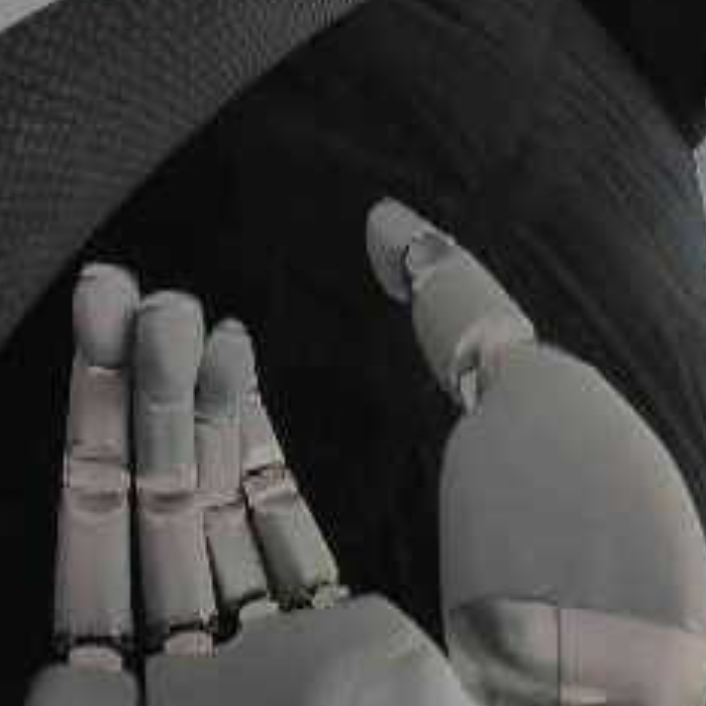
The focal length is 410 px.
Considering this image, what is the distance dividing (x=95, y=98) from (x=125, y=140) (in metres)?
0.047

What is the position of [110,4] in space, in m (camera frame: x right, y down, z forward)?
(-0.111, -0.129, 0.143)

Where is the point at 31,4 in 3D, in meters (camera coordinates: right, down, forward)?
(-0.120, -0.106, 0.104)

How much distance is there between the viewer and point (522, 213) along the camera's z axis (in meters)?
1.038

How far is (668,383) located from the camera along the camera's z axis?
1160 millimetres

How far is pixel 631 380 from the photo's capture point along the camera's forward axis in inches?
41.67

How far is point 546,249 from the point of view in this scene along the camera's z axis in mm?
1037

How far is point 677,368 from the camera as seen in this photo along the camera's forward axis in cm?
122.1

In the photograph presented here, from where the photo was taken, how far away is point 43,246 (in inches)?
7.66

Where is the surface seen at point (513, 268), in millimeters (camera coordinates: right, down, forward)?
(396, -169, 956)

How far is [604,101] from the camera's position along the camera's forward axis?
1569 millimetres

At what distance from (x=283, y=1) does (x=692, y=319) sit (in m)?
1.871

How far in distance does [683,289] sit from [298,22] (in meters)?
1.832

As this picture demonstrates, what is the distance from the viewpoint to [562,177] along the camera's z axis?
46.89 inches

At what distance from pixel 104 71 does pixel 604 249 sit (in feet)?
4.587

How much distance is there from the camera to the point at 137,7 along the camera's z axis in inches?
6.29
